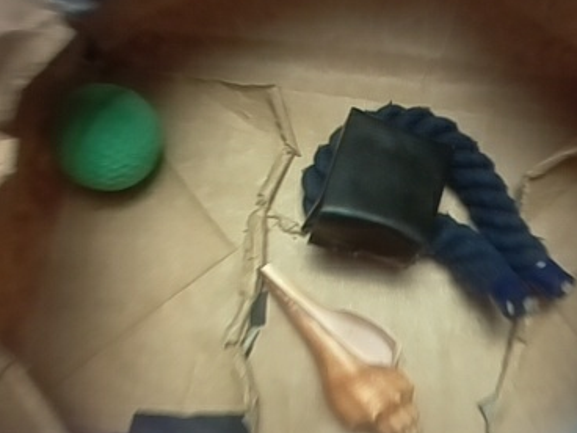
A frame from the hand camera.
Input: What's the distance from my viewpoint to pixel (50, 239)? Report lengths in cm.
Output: Its depth is about 22.6cm.
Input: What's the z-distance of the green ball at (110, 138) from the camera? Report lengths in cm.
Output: Roughly 21.6cm.
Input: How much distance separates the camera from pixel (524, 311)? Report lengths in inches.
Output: Around 8.2in.
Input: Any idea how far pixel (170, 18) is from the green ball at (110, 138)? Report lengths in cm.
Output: Looks like 6.6cm.
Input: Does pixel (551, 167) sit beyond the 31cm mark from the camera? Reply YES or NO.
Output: NO
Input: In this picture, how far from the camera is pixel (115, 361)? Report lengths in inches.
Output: 8.4in or so.
